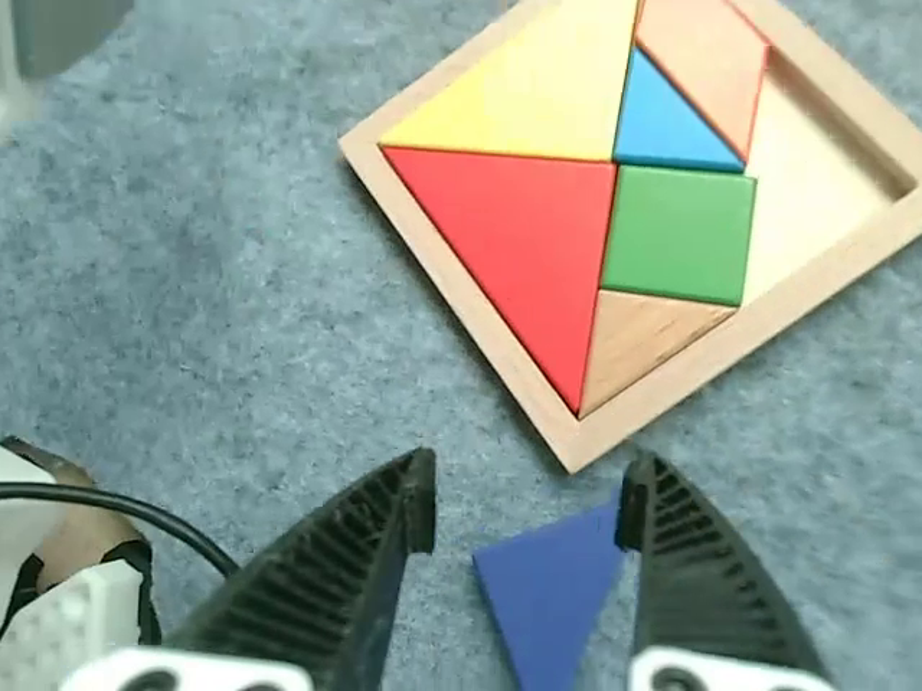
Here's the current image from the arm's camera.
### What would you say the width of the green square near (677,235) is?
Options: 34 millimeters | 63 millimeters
34 millimeters

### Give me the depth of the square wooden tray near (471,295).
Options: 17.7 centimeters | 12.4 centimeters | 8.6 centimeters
17.7 centimeters

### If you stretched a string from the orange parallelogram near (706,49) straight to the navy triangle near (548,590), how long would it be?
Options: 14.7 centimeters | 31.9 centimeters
14.7 centimeters

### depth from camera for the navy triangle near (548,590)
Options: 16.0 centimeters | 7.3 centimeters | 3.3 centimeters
16.0 centimeters

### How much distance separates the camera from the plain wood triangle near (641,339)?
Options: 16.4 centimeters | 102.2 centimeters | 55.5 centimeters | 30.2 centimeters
16.4 centimeters

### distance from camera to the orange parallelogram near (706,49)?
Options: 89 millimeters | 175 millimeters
175 millimeters

